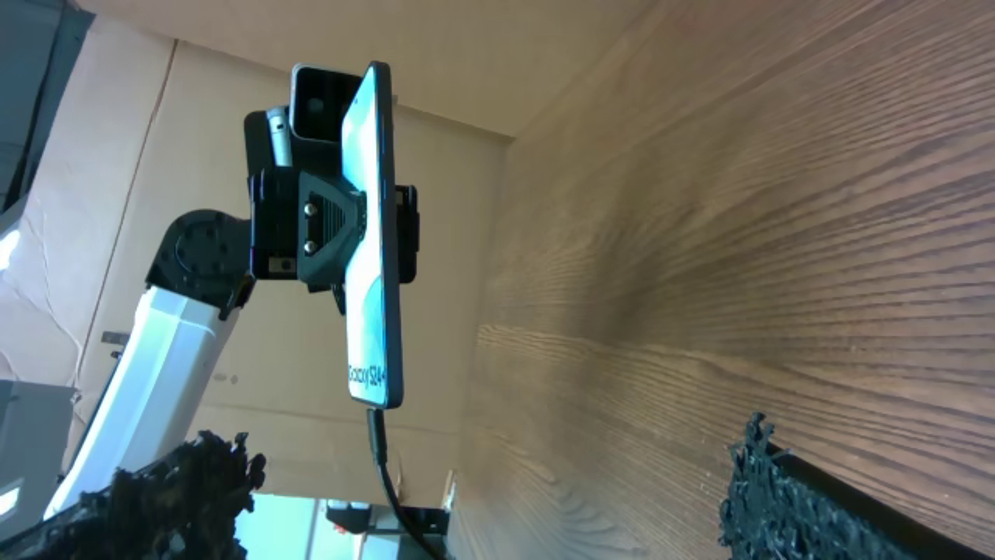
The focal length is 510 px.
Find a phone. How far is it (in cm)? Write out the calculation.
Location: (367, 123)
Edge pixels: (363, 75), (376, 406)
Size in pixels = sqrt((376 - 363)^2 + (406 - 75)^2) = 331 px
Actual size: about 15.4 cm
Depth = focal length * actual size / size in pixels = 510 * 15.4 / 331 = 23.7 cm
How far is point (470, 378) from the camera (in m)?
1.035
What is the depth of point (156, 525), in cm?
7.1
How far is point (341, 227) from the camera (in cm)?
25.2
